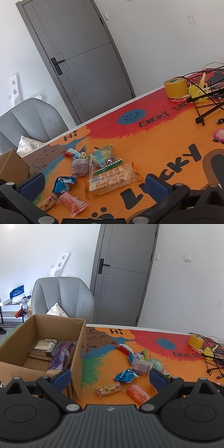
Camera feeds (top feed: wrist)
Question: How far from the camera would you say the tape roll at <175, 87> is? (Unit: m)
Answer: Estimated at 0.438 meters.

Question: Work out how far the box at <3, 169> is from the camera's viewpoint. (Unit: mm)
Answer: 313 millimeters from the camera.

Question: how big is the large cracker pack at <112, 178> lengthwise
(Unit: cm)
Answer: It measures roughly 8.5 centimeters.

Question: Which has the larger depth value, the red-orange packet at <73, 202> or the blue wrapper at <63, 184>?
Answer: The blue wrapper sits farther back.

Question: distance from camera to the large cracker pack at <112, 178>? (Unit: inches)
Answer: The depth is 10.5 inches.

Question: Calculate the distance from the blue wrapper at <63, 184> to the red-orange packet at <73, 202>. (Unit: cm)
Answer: 5.8 centimeters

